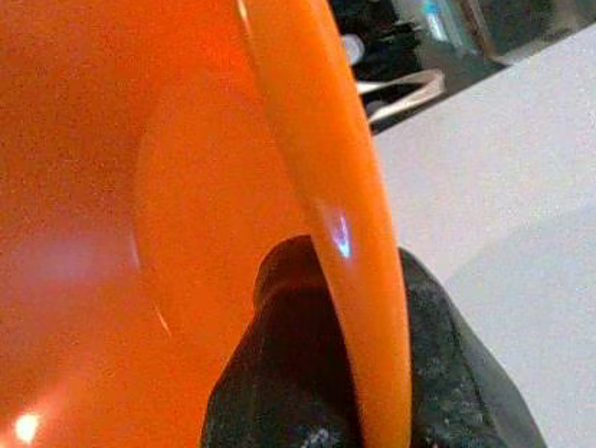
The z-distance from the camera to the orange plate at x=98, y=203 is 6.4 inches.
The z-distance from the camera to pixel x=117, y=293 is 6.8 inches.
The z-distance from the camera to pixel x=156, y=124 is 5.7 inches.
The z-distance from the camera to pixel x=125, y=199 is 6.3 inches.
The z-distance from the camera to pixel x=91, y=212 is 6.5 inches.
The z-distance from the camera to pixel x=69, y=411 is 7.1 inches.
